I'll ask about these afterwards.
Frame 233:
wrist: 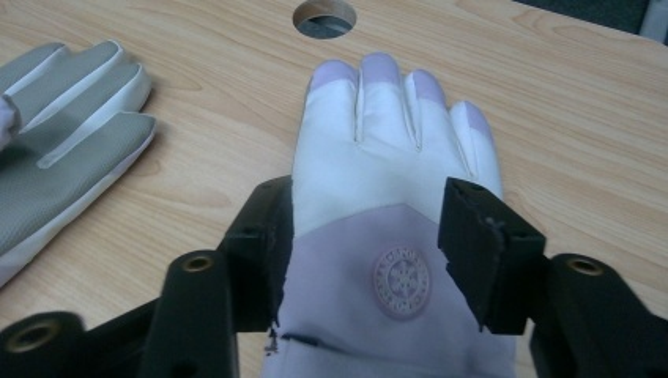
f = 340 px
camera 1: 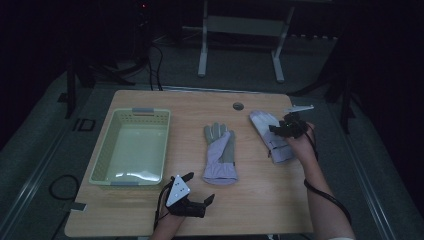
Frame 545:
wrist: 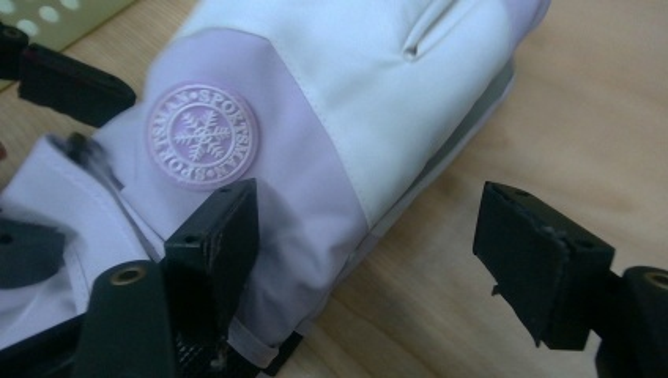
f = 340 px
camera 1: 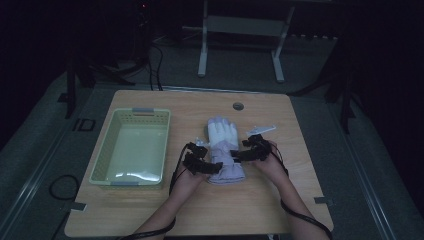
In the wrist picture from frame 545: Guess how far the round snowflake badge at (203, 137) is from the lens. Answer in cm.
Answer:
About 10.9 centimeters
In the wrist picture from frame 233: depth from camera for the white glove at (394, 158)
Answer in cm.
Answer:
About 16.2 centimeters
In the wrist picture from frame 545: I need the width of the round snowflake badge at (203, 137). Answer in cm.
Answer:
About 3.2 centimeters
